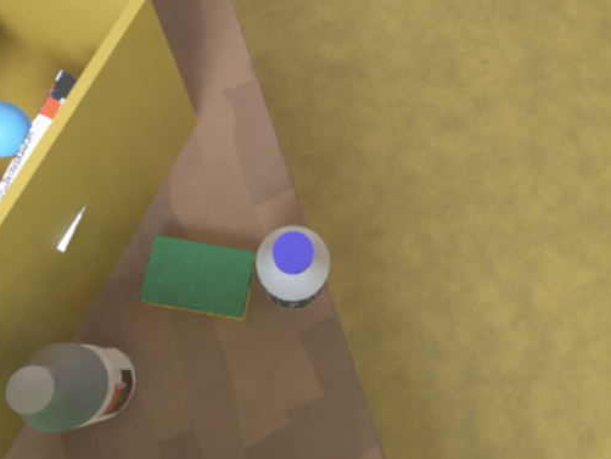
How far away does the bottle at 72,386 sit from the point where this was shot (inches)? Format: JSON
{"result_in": 17.1}
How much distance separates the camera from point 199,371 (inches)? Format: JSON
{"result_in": 22.4}
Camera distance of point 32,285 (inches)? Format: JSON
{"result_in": 17.5}
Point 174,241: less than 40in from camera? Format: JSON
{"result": true}
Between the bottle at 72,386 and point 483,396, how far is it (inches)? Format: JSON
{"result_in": 37.3}
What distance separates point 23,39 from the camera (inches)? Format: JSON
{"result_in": 23.7}
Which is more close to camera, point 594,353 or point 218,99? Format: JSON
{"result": "point 218,99"}
